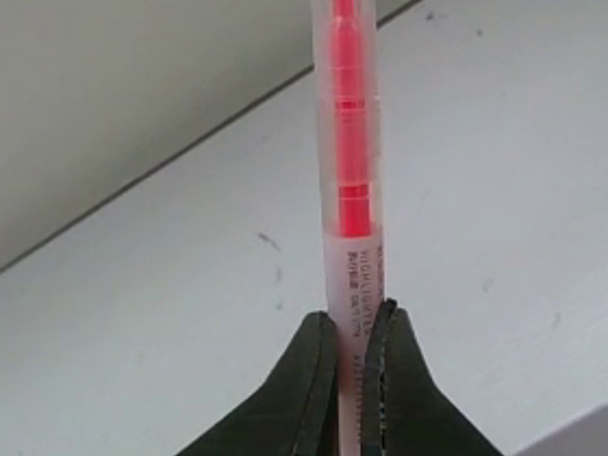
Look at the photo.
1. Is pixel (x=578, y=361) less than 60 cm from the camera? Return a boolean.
True
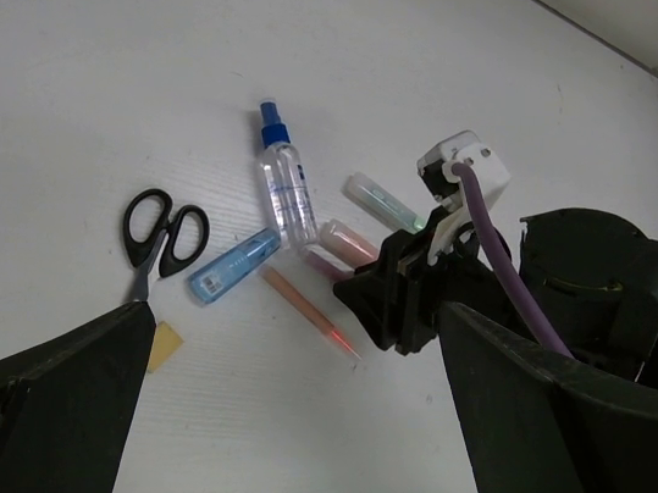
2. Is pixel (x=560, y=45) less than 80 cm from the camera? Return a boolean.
True
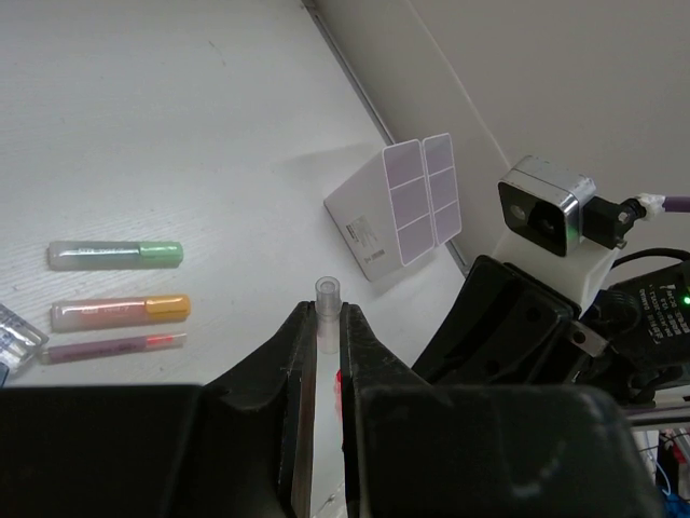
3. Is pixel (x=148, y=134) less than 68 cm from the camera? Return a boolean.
True
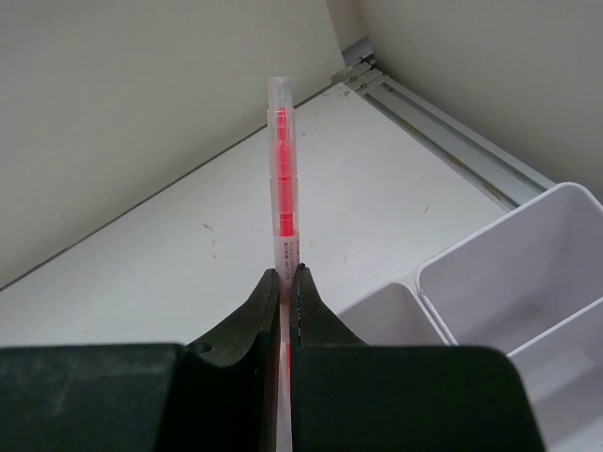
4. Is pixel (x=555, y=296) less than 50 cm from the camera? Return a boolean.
True
